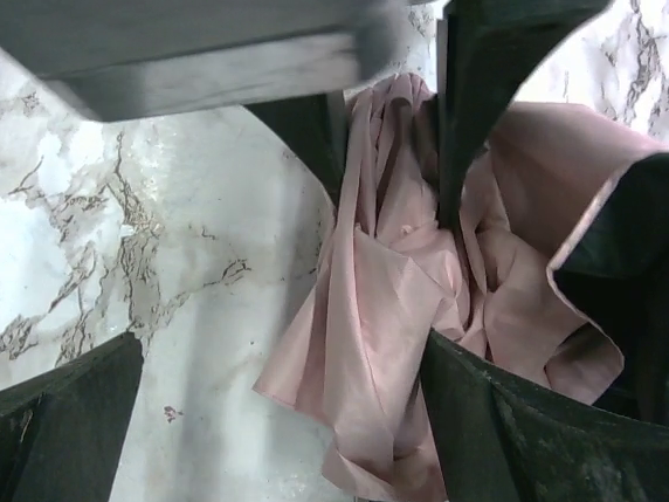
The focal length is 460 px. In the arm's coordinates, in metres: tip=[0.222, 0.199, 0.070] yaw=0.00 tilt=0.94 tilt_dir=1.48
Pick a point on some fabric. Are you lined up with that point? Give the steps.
Fabric: at (394, 281)
Going straight down, the gripper lands at: (276, 341)
Error right in the picture ≈ 0.031 m
Error up in the picture ≈ 0.018 m
Picture right, in the arm's axes = (cos(yaw), sin(yaw)) = (cos(0.00), sin(0.00)) = (1.000, 0.000)
Picture up, in the arm's axes = (-sin(yaw), cos(yaw)) = (0.000, 1.000)
Move = error right · picture right + error up · picture up = 0.031 · (1.000, 0.000) + 0.018 · (0.000, 1.000) = (0.031, 0.018) m
Goal = tip + move = (0.222, 0.199) + (0.031, 0.018) = (0.253, 0.217) m
Distance to move = √(0.031² + 0.018²) = 0.036 m
Lined up (within 0.02 m)? 0.036 ≥ 0.02, so no
